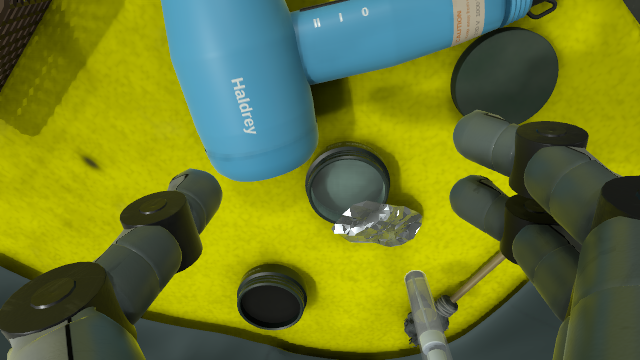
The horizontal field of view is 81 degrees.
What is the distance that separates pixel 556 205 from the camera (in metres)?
0.082

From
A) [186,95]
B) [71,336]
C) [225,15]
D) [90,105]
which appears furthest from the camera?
[90,105]

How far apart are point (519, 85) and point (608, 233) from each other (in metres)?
0.214

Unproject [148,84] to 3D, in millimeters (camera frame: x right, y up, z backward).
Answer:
(-121, 68, -265)

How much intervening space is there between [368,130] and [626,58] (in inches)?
6.88

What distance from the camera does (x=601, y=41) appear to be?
0.243 metres

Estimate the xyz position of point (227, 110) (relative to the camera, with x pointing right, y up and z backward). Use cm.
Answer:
(-4.8, 3.6, -19.6)

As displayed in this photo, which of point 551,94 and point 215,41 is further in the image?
point 551,94

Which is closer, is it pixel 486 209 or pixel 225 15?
pixel 486 209

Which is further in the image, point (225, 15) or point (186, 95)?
point (186, 95)

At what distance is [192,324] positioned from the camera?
384mm

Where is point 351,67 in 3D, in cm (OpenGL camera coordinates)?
(1.8, 6.6, -21.9)

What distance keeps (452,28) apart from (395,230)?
155 millimetres

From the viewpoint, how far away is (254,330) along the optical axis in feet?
1.266

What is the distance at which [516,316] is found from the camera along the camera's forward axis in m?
0.341

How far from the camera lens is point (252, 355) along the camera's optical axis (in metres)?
0.380

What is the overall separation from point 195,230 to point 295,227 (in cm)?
21.1

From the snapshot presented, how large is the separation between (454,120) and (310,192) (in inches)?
4.59

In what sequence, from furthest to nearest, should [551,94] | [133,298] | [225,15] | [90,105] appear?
1. [90,105]
2. [551,94]
3. [225,15]
4. [133,298]

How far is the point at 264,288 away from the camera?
333mm

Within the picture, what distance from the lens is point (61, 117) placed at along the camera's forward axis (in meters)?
0.279

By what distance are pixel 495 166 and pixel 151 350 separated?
389 mm

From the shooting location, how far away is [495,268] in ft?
1.107
